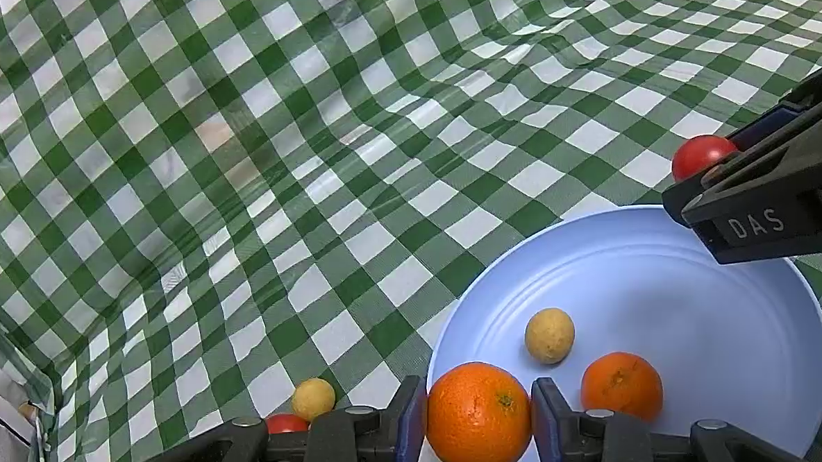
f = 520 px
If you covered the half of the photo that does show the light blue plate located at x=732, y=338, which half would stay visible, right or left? Left
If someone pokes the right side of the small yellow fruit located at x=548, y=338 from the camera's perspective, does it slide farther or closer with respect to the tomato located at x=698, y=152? Farther
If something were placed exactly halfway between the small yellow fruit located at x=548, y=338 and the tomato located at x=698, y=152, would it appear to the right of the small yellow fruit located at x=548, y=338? Yes
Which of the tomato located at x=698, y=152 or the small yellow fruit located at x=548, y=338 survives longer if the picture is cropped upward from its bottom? The tomato
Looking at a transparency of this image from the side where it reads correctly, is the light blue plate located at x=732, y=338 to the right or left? Right
